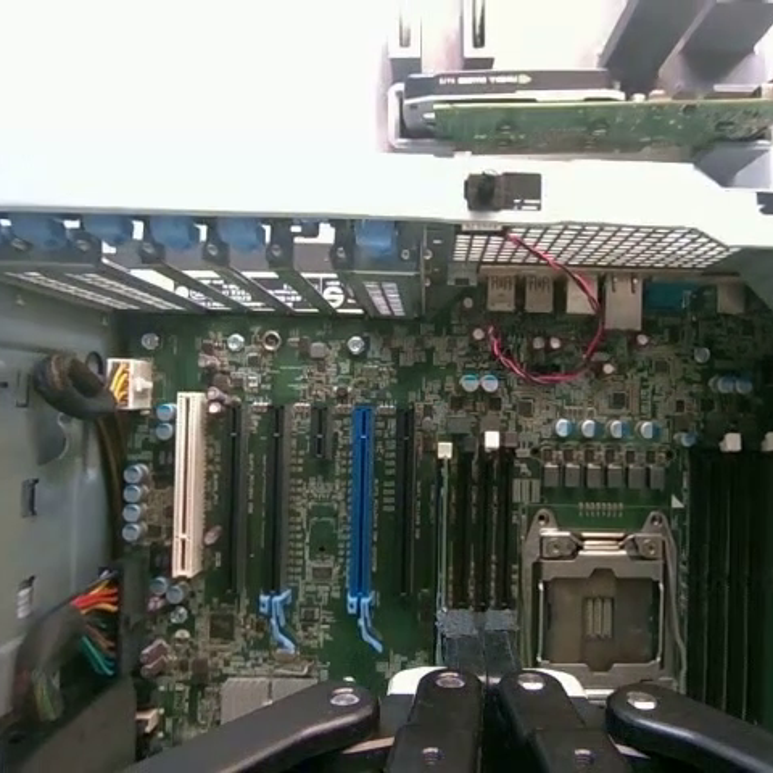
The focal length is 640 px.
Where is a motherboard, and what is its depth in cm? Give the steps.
Position in the image: (358, 503)
Edge pixels: (125, 533), (687, 481)
Span in the image = √((687 - 125)² + (533 - 481)²) = 564 px
Real span ≈ 27.5 cm
Depth = focal length · real span / span in the image = 640 · 27.5 / 564 = 31.2 cm
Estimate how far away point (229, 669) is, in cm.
30.7
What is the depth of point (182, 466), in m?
0.30
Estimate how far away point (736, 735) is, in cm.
8.2
